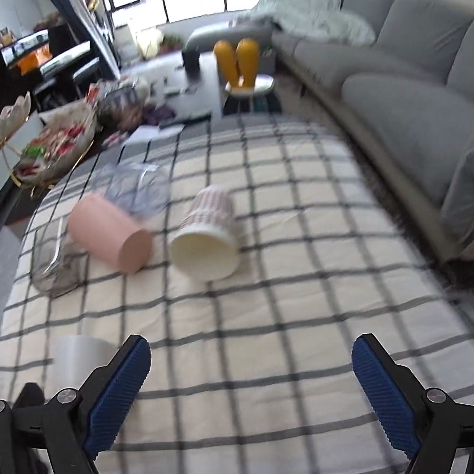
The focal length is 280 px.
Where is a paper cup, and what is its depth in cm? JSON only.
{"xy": [205, 247], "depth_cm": 26.8}
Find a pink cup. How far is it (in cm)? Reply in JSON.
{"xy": [99, 226], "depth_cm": 29.0}
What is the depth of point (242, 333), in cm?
26.6
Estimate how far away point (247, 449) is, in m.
0.20
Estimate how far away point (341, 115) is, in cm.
109.0
